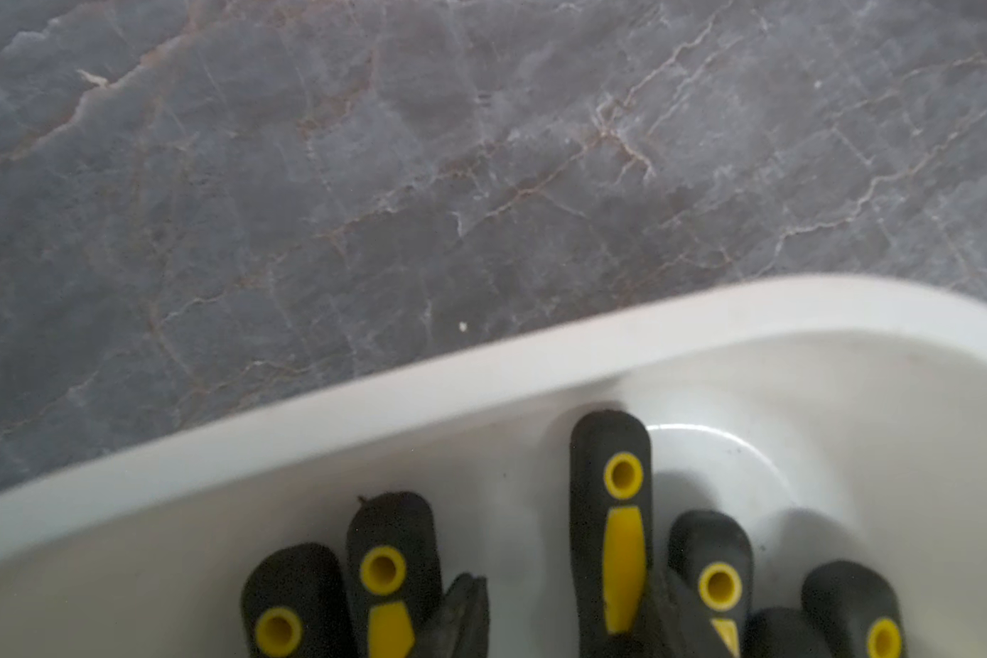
lateral move to align with the handle at pixel <608, 443>	9 mm right
the handle at pixel <608, 443> vertical displacement from end effector boresight, wrist camera	26 mm up
